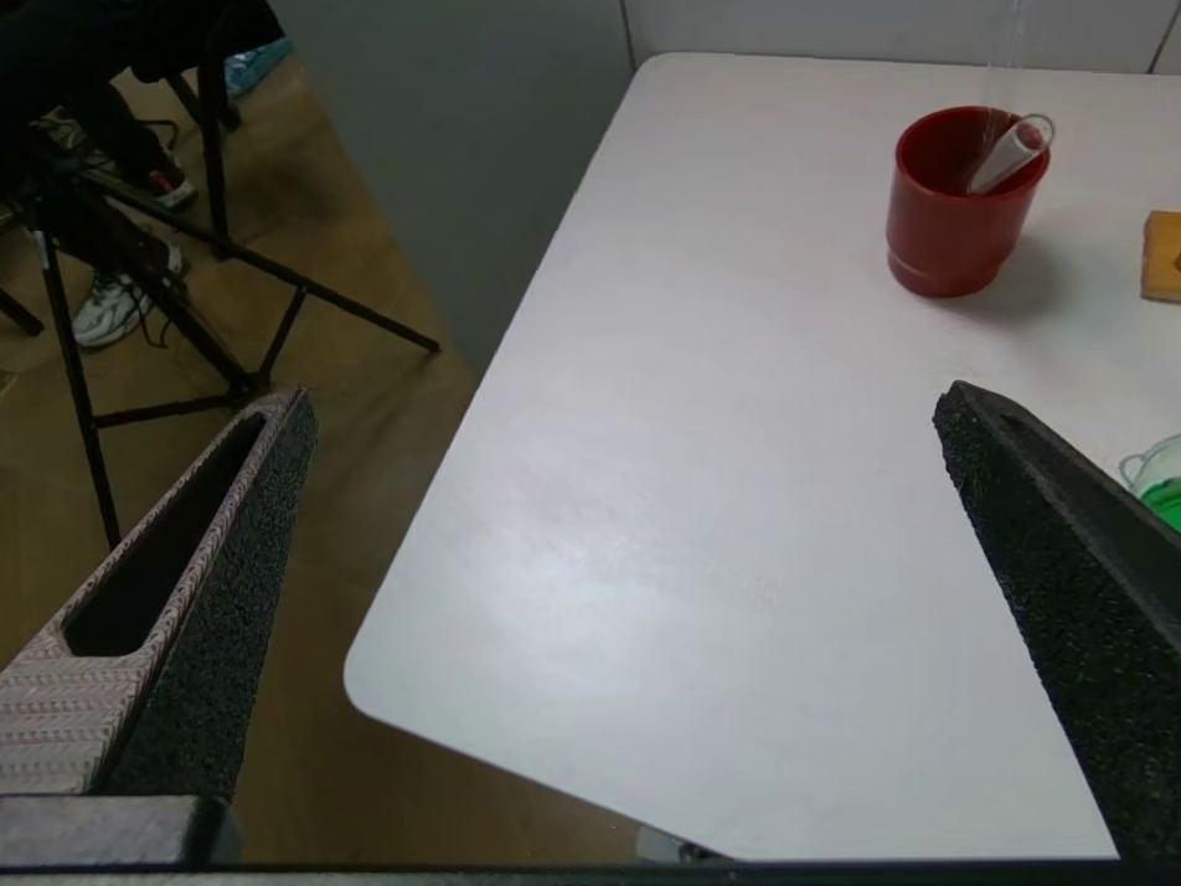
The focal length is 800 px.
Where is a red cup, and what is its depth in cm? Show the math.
Pixel: (953, 232)
Opposite edges: (895, 175), (1021, 228)
Size in pixels = √((1021 - 895)² + (228 - 175)²) = 137 px
Physical size ≈ 7.9 cm
Distance = focal length · physical size / size in pixels = 800 · 7.9 / 137 = 46.1 cm
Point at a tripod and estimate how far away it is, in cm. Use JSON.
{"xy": [65, 195], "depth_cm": 117.9}
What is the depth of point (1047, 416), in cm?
45.9
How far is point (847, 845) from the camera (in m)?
0.373
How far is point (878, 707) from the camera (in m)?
0.400
